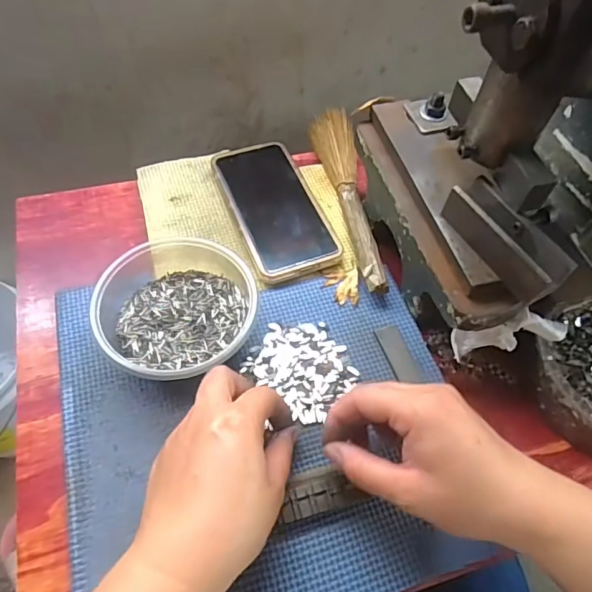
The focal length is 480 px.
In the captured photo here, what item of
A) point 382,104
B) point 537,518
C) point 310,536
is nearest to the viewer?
point 537,518

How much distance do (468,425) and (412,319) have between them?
0.496 feet

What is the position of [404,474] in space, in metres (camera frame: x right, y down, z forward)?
(0.059, 0.097, 0.263)

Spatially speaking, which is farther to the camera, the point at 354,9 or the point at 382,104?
the point at 354,9

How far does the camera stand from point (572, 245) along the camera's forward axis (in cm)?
37.0

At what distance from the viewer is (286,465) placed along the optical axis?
11.52 inches

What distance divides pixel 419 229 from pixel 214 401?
0.198m

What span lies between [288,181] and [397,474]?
11.46 inches

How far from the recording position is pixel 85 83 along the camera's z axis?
1.894 feet

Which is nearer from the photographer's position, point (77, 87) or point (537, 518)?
point (537, 518)

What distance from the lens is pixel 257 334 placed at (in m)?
0.381

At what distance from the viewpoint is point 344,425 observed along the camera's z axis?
288 millimetres

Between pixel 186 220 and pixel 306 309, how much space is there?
14.5 cm

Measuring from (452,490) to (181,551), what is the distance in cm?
13.8

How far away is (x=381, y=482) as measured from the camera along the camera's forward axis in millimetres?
268

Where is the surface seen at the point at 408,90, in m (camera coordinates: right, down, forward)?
(0.146, -0.267, 0.628)

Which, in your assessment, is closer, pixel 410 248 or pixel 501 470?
pixel 501 470

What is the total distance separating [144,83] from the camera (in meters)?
0.585

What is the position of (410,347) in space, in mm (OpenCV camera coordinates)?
(91, 41, 382)

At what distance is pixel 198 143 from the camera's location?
672 mm

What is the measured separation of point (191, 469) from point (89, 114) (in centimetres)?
52.2

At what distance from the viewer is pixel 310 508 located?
0.305m

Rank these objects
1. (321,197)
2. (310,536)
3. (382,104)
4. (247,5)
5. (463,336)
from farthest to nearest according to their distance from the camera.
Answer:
(247,5) → (321,197) → (382,104) → (463,336) → (310,536)
